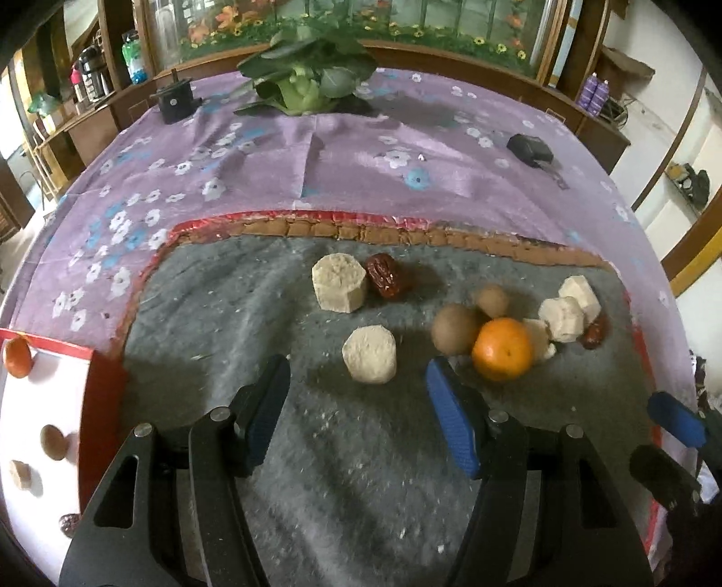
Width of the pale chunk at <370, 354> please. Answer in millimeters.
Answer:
25 mm.
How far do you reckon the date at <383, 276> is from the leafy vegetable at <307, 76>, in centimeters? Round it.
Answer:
25 cm.
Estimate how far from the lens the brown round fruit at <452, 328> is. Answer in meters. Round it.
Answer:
0.13 m.
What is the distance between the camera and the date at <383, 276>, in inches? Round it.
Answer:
6 in.
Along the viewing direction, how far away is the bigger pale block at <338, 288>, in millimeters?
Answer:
137 mm.
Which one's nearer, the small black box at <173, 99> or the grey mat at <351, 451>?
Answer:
The grey mat.
